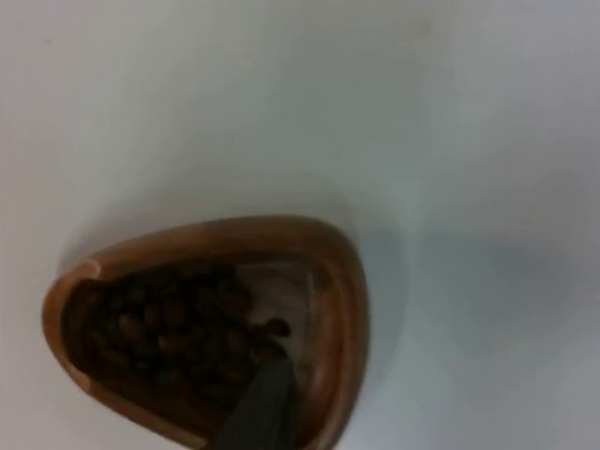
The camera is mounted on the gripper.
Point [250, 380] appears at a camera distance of 7.0 inches.
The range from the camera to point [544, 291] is 7.3 inches.
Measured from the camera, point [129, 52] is 7.0 inches away.
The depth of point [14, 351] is 7.3 inches.
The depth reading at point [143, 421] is 6.6 inches.
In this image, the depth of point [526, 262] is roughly 7.3 inches.
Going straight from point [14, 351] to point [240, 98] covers 4.3 inches.
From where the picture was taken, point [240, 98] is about 7.1 inches away.
